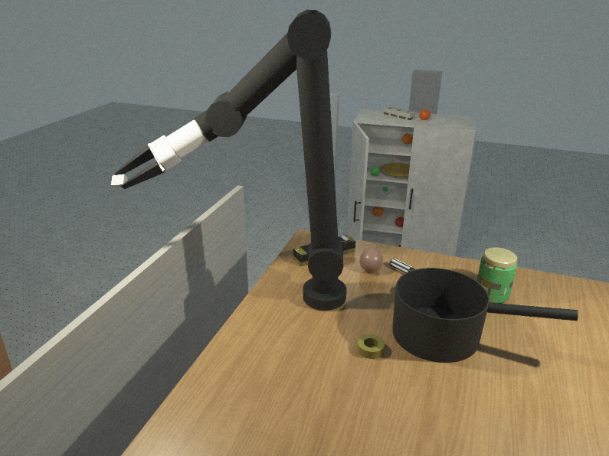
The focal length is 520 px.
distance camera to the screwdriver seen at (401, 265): 1.4 metres
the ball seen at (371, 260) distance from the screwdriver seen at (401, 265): 0.1 metres
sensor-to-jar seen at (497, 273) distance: 1.2 metres
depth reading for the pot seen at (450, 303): 1.2 metres
